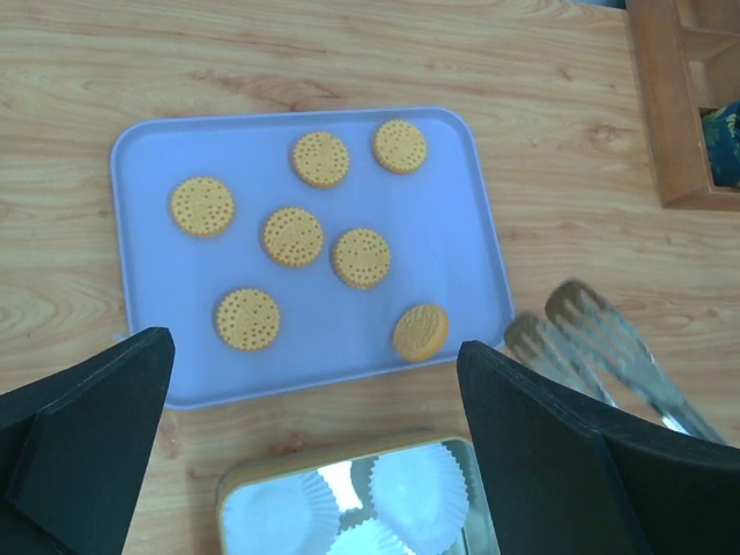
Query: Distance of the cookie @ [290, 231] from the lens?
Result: 15.6 in.
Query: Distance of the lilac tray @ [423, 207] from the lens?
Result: 17.1 in.
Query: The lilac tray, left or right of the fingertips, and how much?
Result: 3.5 in to the right.
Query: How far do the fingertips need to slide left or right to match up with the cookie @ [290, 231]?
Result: 0.9 in to the left.
